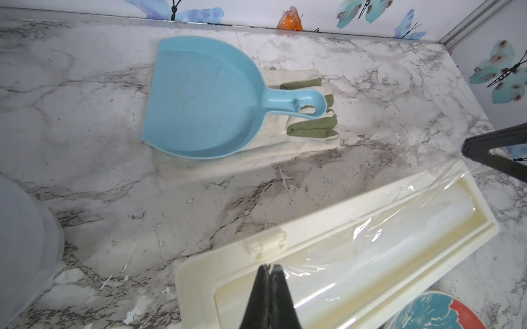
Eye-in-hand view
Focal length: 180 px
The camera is 8.4 inches above the work surface.
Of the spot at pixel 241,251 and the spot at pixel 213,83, the spot at pixel 241,251 is higher.
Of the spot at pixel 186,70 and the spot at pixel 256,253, the spot at pixel 186,70 is lower.
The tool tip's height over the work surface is 4.4 inches.
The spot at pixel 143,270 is 0.0 inches above the work surface.
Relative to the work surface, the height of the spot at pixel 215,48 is 1.3 inches.
